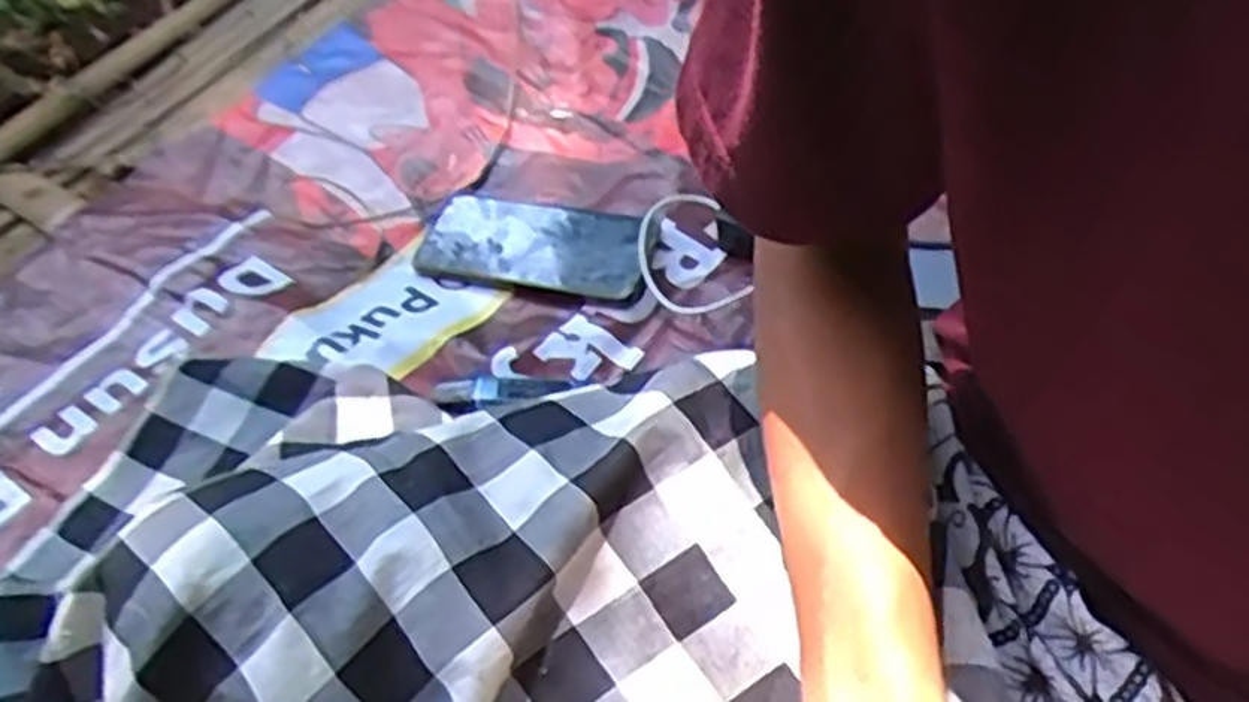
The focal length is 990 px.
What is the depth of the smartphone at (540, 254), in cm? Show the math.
Edge pixels: (422, 240), (640, 270)
True size parallel to the image plane ≈ 16.0 cm
Apparent size = sqrt((640 - 422)^2 + (270 - 240)^2) = 220 px
Depth = focal length * true size / apparent size = 990 * 16.0 / 220 = 72.0 cm
